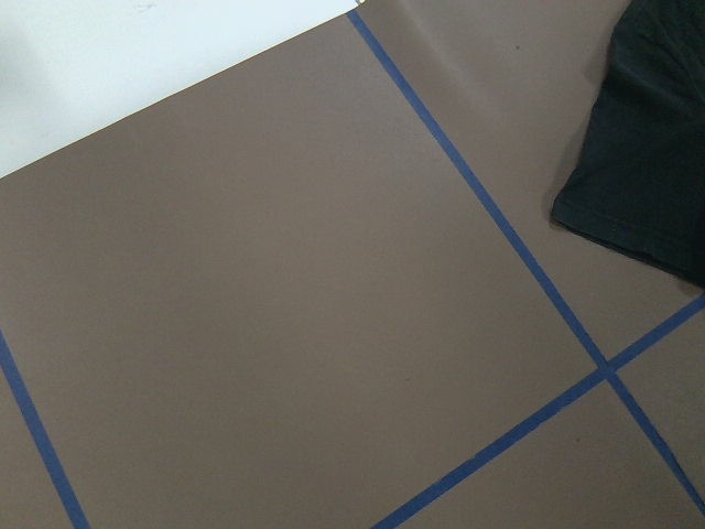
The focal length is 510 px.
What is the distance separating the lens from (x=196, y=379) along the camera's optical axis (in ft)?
1.31

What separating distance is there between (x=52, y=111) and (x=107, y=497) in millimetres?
360

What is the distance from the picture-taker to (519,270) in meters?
0.44

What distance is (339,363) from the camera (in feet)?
1.34

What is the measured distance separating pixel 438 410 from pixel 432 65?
31.3cm

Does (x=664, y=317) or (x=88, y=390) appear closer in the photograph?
(x=88, y=390)

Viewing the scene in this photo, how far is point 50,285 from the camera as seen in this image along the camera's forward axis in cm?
41.2

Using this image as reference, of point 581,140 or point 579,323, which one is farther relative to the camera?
point 581,140

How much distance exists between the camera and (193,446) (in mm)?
388

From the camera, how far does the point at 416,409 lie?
1.323 ft

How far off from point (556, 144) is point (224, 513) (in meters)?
0.42

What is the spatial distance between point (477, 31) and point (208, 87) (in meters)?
0.26

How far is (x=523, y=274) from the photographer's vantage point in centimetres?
43.6

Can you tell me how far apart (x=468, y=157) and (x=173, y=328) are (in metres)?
0.29

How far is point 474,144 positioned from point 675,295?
217 millimetres

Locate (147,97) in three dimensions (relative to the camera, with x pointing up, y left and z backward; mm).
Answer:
(167, 202, -502)

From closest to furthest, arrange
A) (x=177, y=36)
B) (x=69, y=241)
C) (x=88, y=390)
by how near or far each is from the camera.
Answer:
(x=88, y=390) < (x=69, y=241) < (x=177, y=36)

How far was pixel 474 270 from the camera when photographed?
43.5 centimetres

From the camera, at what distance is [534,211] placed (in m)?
0.45

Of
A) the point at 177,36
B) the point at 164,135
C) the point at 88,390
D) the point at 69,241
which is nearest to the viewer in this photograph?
the point at 88,390

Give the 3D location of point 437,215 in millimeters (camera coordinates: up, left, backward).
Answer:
(45, -74, -446)

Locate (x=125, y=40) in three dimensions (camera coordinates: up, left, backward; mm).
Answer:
(233, 233, -523)

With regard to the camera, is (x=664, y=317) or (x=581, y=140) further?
(x=581, y=140)
